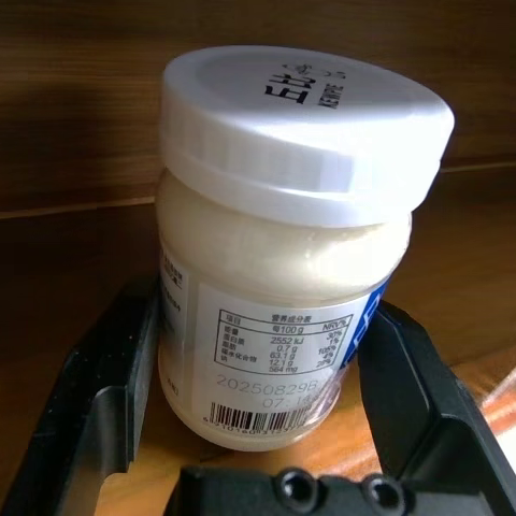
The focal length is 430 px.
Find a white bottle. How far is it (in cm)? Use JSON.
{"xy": [302, 155], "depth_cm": 5.9}
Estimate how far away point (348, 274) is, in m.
0.072
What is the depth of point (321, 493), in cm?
6.1
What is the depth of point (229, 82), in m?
0.073
